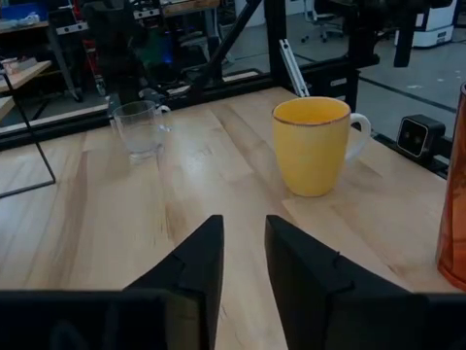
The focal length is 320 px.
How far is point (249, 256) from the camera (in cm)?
32.6
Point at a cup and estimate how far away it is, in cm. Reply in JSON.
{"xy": [307, 160], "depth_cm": 35.9}
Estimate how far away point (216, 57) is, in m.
0.749
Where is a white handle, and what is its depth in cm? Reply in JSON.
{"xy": [358, 118], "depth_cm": 38.6}
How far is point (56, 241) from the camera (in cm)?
39.1
